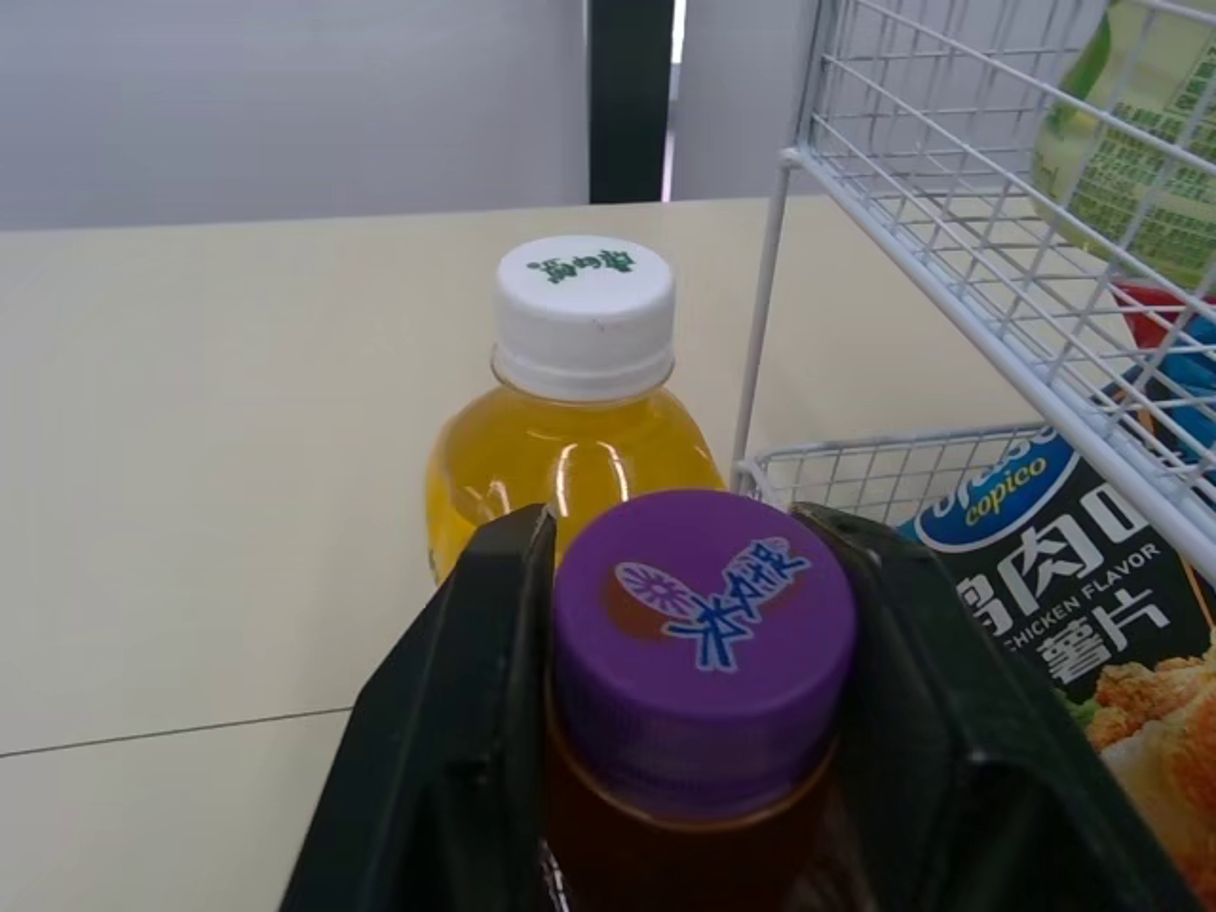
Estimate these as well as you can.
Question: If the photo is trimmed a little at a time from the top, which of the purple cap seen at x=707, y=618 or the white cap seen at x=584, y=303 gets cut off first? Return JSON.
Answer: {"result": "the white cap"}

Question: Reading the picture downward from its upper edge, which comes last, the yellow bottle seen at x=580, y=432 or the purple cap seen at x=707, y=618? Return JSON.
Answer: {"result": "the purple cap"}

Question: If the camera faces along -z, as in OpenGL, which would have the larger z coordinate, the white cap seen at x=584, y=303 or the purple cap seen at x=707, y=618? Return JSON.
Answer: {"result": "the purple cap"}

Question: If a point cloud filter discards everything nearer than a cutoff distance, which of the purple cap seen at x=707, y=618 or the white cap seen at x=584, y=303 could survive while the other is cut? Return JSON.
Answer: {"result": "the white cap"}

